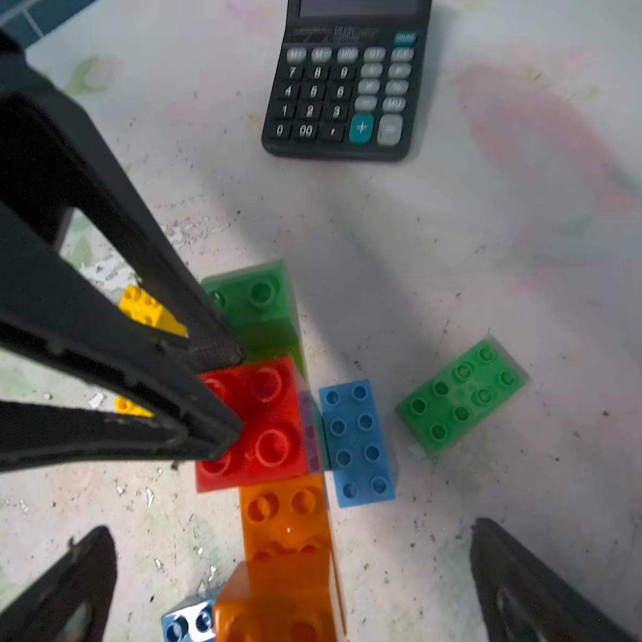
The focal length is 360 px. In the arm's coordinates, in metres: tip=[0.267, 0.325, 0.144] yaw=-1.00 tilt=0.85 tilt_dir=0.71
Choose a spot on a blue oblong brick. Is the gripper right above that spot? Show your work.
Blue oblong brick: pixel (356, 442)
Where the gripper would land: (296, 529)
Error right in the image ~ 0.023 m
Error up in the image ~ 0.034 m
Image right, in the arm's axes = (cos(yaw), sin(yaw)) = (cos(-1.00), sin(-1.00)) = (0.540, -0.841)
Image up, in the arm's axes = (-sin(yaw), cos(yaw)) = (0.841, 0.540)
Move = error right * image right + error up * image up = 0.023 * (0.540, -0.841) + 0.034 * (0.841, 0.540) = (0.041, -0.001) m
Goal = tip + move = (0.267, 0.325) + (0.041, -0.001) = (0.308, 0.324) m
Length of the move = sqrt(0.041**2 + (-0.001)**2) = 0.041 m
Lined up (within 0.02 m)? 0.041 >= 0.02, so no
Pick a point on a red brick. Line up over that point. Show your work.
Red brick: pixel (264, 423)
Where the gripper would land: (296, 529)
Error right in the image ~ -0.005 m
Error up in the image ~ 0.027 m
Image right, in the arm's axes = (cos(yaw), sin(yaw)) = (cos(-1.00), sin(-1.00)) = (0.540, -0.841)
Image up, in the arm's axes = (-sin(yaw), cos(yaw)) = (0.841, 0.540)
Move = error right * image right + error up * image up = -0.005 * (0.540, -0.841) + 0.027 * (0.841, 0.540) = (0.020, 0.019) m
Goal = tip + move = (0.267, 0.325) + (0.020, 0.019) = (0.287, 0.344) m
Length of the move = sqrt(0.020**2 + 0.019**2) = 0.028 m
Lined up before moving (within 0.02 m)? 0.028 >= 0.02, so no
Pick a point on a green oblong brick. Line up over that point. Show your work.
Green oblong brick: pixel (460, 395)
Where the gripper would land: (296, 529)
Error right in the image ~ 0.083 m
Error up in the image ~ 0.059 m
Image right, in the arm's axes = (cos(yaw), sin(yaw)) = (cos(-1.00), sin(-1.00)) = (0.540, -0.841)
Image up, in the arm's axes = (-sin(yaw), cos(yaw)) = (0.841, 0.540)
Move = error right * image right + error up * image up = 0.083 * (0.540, -0.841) + 0.059 * (0.841, 0.540) = (0.094, -0.038) m
Goal = tip + move = (0.267, 0.325) + (0.094, -0.038) = (0.361, 0.287) m
Length of the move = sqrt(0.094**2 + (-0.038)**2) = 0.101 m
Lined up before moving (within 0.02 m)? 0.101 >= 0.02, so no
